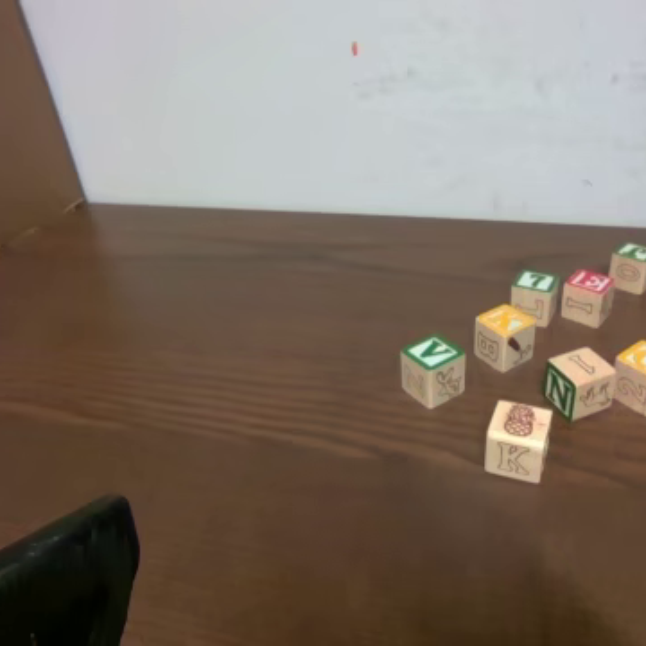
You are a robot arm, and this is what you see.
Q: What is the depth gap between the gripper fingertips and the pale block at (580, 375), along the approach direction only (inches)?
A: 8.8
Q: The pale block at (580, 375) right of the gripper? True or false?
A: True
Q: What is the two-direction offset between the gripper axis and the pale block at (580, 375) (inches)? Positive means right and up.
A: [3.9, -4.2]
